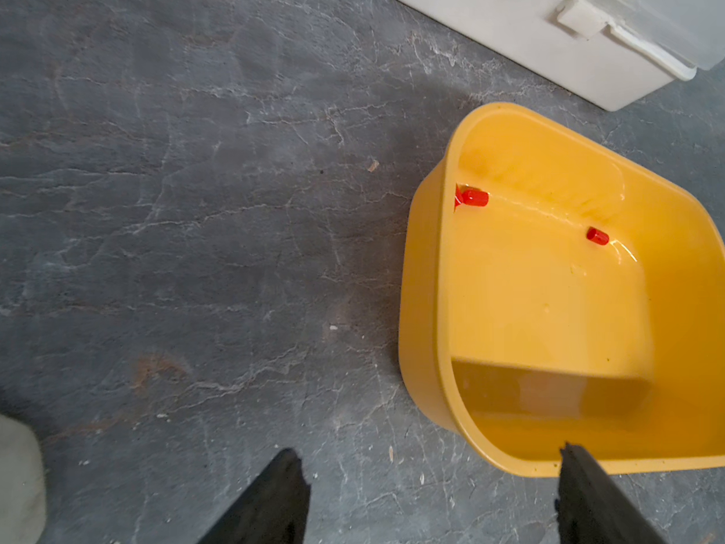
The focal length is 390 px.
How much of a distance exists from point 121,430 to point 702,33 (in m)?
0.394

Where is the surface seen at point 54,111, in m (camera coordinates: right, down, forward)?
(-0.123, -0.062, 0.179)

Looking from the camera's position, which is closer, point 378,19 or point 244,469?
point 244,469

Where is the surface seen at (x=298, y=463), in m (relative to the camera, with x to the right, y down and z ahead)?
(-0.014, 0.043, 0.101)

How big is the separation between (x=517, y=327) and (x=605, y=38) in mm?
202

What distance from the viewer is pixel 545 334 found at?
245 millimetres

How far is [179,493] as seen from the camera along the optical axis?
169 millimetres

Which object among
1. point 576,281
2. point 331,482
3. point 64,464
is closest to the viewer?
point 64,464

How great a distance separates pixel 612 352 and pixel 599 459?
12.6 cm

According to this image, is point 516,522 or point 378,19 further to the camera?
point 378,19

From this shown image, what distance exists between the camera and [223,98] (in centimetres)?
20.4

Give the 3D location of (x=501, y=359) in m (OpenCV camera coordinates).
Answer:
(0.086, 0.050, 0.229)

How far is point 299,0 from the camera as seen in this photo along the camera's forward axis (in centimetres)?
22.9

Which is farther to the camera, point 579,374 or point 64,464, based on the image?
point 579,374

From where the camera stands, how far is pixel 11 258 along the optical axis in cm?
16.6

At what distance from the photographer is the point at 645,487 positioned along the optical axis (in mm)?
259

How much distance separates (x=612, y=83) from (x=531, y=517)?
12.11 inches

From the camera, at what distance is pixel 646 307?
0.287m

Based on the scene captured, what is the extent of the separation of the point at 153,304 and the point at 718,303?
1.142ft

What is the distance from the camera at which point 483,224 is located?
0.799ft

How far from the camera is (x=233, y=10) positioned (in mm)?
214

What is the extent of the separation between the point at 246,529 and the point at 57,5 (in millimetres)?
216

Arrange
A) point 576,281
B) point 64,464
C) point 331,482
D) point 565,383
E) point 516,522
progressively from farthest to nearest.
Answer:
point 576,281 → point 565,383 → point 516,522 → point 331,482 → point 64,464
